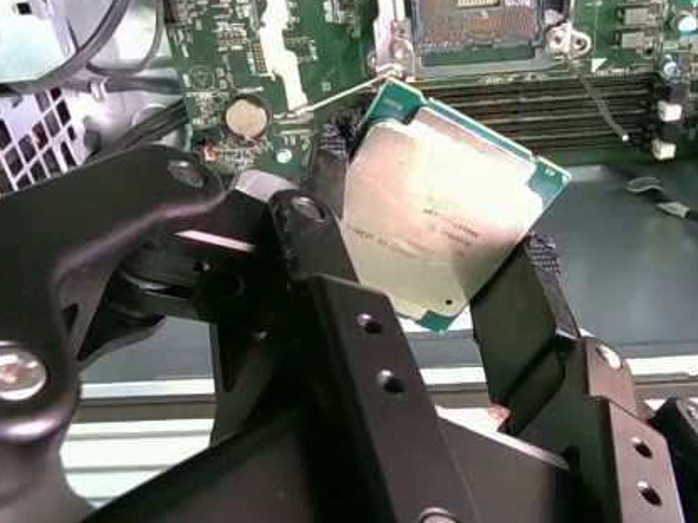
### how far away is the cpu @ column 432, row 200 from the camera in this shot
It's roughly 0.143 metres from the lens.

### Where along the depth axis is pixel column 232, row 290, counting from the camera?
That's 0.116 metres.

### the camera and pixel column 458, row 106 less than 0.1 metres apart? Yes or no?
no

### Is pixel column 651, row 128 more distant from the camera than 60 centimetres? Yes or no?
no

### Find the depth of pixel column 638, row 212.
Roughly 0.306 metres.

